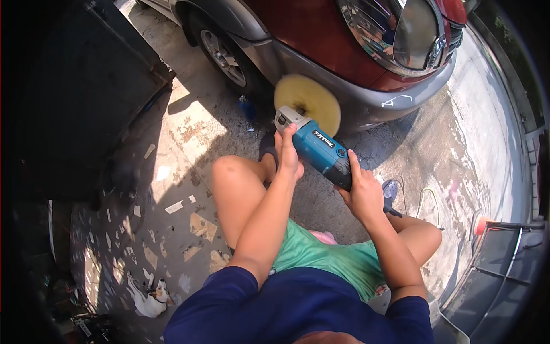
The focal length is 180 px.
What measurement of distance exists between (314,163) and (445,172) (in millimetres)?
1514

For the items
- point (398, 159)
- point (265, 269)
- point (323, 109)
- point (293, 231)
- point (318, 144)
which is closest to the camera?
point (265, 269)

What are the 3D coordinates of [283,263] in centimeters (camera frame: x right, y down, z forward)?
(0.6, 24.0, 43.7)

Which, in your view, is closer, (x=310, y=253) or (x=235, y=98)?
(x=310, y=253)

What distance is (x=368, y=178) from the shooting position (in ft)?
1.217

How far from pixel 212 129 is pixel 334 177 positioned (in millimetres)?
805

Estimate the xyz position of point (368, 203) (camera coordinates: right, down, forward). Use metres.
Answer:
(0.192, 0.062, 0.351)

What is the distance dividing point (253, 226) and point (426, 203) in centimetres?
121.2

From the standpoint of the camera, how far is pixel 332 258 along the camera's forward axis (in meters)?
0.459

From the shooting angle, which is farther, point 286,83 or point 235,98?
point 235,98

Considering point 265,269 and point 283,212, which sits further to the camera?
point 283,212

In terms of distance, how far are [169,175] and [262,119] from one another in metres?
0.666

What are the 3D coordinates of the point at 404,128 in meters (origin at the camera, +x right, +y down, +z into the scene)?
(0.894, -0.338, 1.026)

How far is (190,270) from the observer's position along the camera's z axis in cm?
88.3

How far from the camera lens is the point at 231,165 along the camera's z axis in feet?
1.374

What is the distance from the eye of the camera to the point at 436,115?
1.060 m

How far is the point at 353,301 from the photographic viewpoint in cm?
26.5

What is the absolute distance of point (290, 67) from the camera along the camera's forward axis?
1.390 feet

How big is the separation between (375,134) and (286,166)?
0.783 metres

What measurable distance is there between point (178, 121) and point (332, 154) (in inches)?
40.71

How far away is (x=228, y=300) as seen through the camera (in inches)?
7.85

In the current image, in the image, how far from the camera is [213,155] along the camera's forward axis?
0.935 m

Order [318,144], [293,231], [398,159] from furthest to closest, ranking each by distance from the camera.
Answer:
[398,159], [293,231], [318,144]
